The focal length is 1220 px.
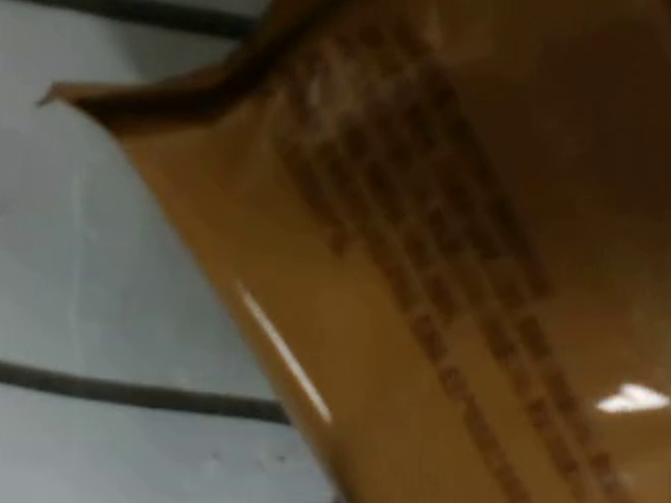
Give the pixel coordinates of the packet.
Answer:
(585, 322)

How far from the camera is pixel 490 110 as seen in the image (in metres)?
0.12

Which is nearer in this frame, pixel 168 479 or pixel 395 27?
pixel 395 27

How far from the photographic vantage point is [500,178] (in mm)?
126

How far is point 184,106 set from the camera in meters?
0.12

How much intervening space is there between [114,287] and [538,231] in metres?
0.05

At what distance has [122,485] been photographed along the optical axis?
14.3 cm

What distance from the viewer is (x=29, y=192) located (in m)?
0.14

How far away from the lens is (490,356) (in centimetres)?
12.9

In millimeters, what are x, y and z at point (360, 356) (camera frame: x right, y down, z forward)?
(3, 11, 127)

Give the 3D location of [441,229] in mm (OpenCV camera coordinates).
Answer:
(11, -2, 125)

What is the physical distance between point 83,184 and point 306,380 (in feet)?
0.11

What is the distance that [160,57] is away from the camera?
0.13 m

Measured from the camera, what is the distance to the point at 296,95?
4.83 inches

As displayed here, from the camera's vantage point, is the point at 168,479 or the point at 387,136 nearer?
the point at 387,136
